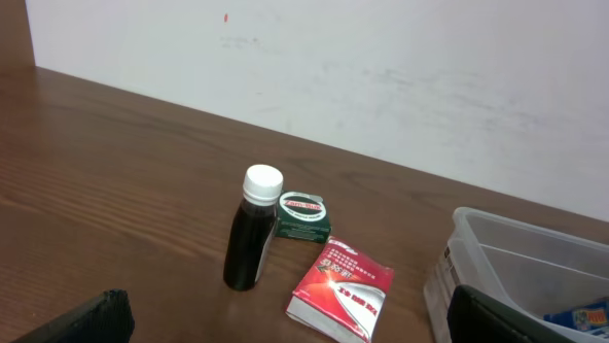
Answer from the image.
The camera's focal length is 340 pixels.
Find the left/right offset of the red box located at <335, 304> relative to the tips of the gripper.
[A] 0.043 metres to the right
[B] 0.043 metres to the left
A
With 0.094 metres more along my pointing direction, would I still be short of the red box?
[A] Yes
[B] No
A
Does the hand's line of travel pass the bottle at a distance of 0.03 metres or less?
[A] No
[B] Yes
A
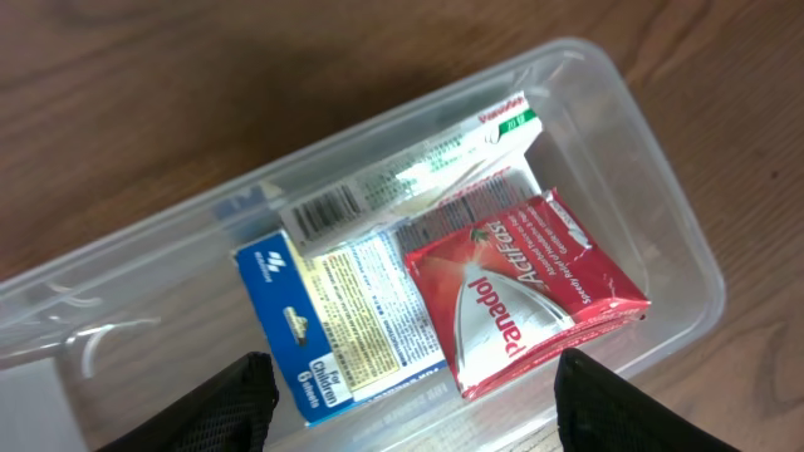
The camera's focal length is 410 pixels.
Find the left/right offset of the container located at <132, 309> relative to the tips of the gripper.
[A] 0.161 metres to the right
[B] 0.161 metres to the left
B
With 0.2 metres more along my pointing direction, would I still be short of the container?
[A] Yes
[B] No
B
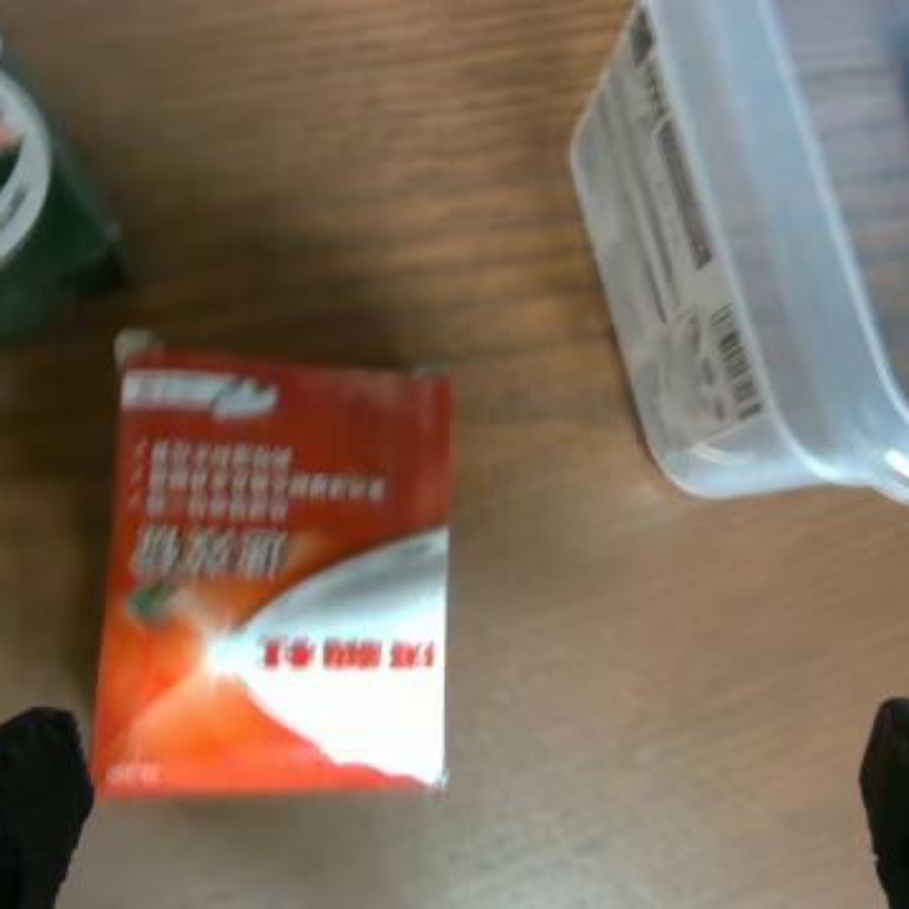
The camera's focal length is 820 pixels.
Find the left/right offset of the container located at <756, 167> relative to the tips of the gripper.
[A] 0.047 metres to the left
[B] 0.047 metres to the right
B
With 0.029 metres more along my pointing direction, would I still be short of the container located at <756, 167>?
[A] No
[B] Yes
B
